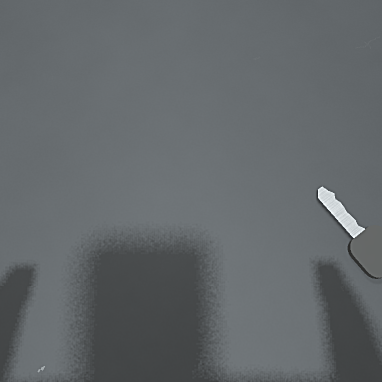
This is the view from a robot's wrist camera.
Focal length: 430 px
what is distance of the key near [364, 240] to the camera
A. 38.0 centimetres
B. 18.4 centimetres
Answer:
B. 18.4 centimetres
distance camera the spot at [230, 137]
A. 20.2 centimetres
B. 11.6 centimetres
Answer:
A. 20.2 centimetres
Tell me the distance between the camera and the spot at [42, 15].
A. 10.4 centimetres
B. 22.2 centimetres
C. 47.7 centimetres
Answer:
B. 22.2 centimetres
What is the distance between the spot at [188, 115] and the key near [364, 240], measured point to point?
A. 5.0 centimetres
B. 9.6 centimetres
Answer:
B. 9.6 centimetres
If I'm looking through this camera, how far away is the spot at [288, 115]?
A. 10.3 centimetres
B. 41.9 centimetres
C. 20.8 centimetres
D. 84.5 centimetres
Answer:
C. 20.8 centimetres
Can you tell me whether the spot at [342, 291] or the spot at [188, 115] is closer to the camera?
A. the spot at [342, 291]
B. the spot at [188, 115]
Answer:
A. the spot at [342, 291]
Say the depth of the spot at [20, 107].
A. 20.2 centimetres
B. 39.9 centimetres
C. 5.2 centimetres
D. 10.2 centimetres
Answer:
A. 20.2 centimetres
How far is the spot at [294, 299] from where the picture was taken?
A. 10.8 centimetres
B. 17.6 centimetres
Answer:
B. 17.6 centimetres
